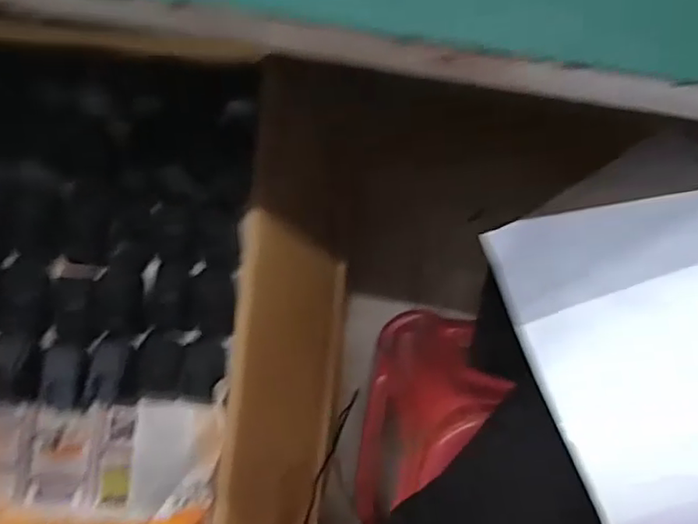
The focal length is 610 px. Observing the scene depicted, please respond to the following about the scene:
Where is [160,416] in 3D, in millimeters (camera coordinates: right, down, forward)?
(-192, 161, 630)

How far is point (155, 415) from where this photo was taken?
2.068 feet

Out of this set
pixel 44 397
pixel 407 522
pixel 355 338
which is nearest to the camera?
pixel 407 522

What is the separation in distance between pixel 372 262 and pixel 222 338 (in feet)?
1.229

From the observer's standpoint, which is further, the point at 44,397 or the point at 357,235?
the point at 357,235

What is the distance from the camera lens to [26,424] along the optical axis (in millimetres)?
615

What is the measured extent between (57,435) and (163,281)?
18.6cm

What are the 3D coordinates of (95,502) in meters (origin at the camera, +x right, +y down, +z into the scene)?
(-0.251, 0.241, 0.608)

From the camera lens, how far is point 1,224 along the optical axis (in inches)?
24.01

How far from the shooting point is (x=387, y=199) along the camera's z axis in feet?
2.962

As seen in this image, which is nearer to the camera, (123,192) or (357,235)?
(123,192)

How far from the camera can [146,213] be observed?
639mm

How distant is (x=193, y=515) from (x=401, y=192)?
20.67 inches

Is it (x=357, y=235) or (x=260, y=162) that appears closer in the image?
(x=260, y=162)

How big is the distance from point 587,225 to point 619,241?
0.030 m

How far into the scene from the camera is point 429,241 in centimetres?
98.1

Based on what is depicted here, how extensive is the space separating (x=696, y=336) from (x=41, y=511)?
0.606 meters

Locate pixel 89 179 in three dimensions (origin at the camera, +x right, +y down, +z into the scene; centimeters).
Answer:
(-25.2, -7.7, 62.6)

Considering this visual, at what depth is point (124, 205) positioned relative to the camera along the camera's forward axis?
0.635 meters

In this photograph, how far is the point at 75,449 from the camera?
0.619 m

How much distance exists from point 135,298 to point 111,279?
0.029 meters

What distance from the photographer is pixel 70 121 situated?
0.615m

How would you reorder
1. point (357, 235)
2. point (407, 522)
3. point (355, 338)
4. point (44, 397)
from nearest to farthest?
point (407, 522)
point (44, 397)
point (357, 235)
point (355, 338)
